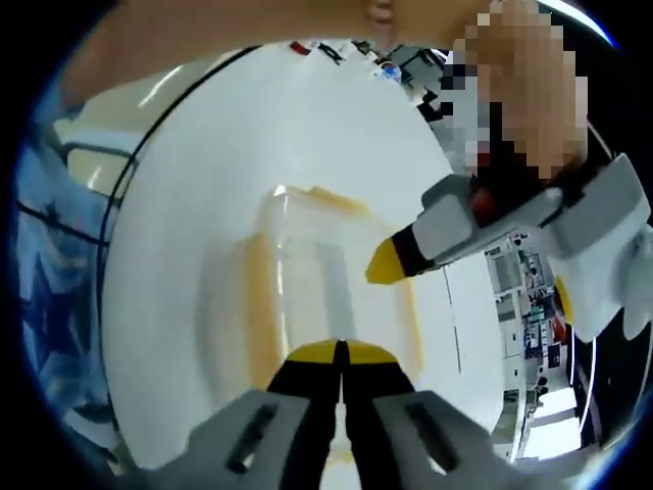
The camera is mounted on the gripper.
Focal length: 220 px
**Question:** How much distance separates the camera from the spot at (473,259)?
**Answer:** 67.8 cm.

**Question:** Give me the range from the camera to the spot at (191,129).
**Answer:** 17.6 cm.

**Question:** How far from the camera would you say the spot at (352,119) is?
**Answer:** 43.1 cm.

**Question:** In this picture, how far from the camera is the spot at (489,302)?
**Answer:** 68.8 cm.

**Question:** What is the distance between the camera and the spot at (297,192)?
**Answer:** 24.8 cm.

